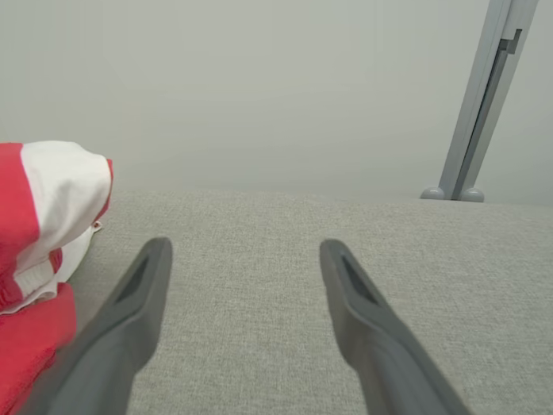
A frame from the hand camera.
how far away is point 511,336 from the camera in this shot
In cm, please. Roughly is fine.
Roughly 24 cm.

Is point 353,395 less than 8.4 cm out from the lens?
No.

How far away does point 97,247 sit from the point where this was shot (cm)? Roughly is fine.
Roughly 31 cm.

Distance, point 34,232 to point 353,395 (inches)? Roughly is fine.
Roughly 7 in.

